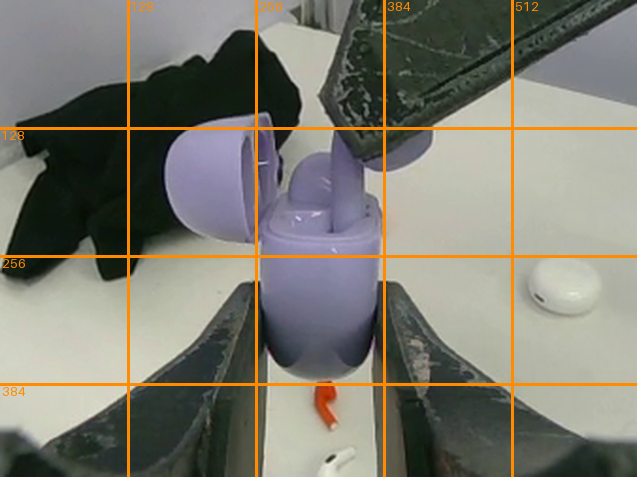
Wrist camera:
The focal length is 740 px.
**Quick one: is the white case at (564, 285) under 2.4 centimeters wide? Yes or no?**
no

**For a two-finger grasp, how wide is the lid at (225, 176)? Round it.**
2 centimeters

